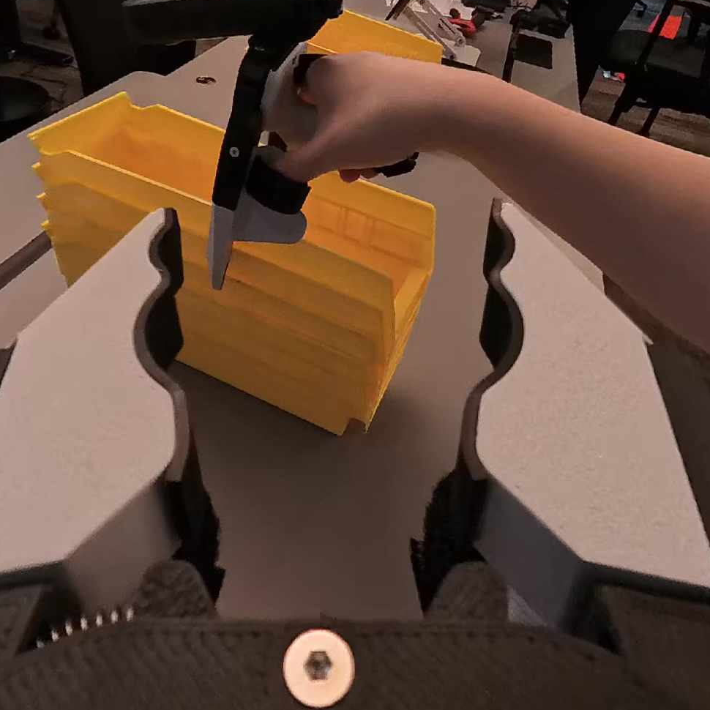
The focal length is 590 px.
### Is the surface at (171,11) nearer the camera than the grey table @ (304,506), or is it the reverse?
the surface at (171,11)

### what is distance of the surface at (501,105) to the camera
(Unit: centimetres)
roughly 30.3 centimetres

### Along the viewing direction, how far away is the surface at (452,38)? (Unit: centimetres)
roughly 137.8 centimetres

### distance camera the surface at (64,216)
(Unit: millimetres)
roughly 422 millimetres

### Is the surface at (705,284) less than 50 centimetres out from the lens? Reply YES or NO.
YES

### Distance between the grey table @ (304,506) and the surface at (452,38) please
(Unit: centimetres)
roughly 133.0 centimetres

